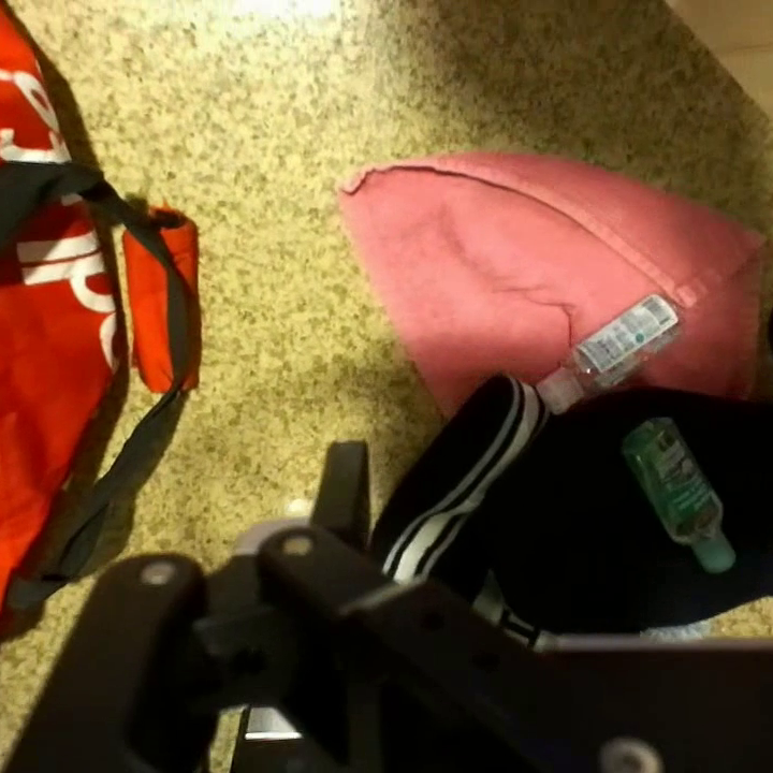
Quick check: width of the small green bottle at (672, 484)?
I'd say 0.039 m.
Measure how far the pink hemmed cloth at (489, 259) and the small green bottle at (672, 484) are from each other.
The distance is about 0.183 m.
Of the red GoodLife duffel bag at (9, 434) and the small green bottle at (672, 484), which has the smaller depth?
Should be the red GoodLife duffel bag.
